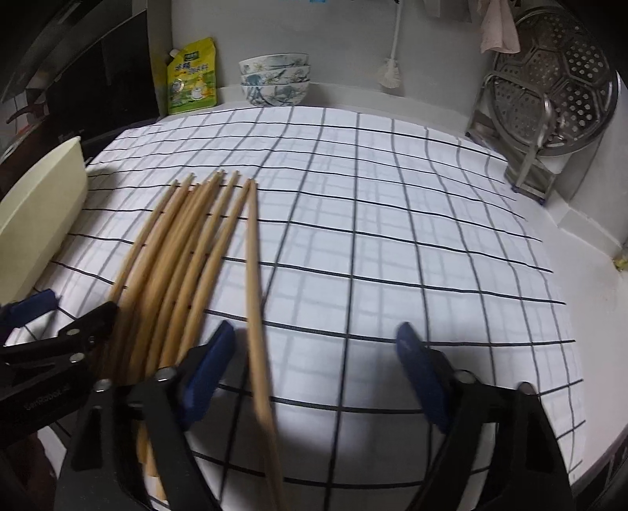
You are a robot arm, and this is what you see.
Operator: Would you say the surface at [340, 427] sits under 200 millimeters away from the camera? Answer yes or no.
Robot: yes
Operator: I need to know: is the surface at [296, 381] over 200 millimeters from the camera? Answer yes or no.
Robot: no
Operator: how about the surface at [371, 315], is it farther than 200 millimeters from the camera
Answer yes or no.
Robot: no
Operator: Depth estimate for the surface at [345, 436], please.
Robot: I'd estimate 91 millimeters.
Operator: Can you tell how far the surface at [168, 184] is from the camera?
Robot: Maybe 206 millimeters.
Operator: Okay, the surface at [404, 271] versus the surface at [451, 223]: which one's closer to the camera?
Robot: The closer one is the surface at [404, 271].
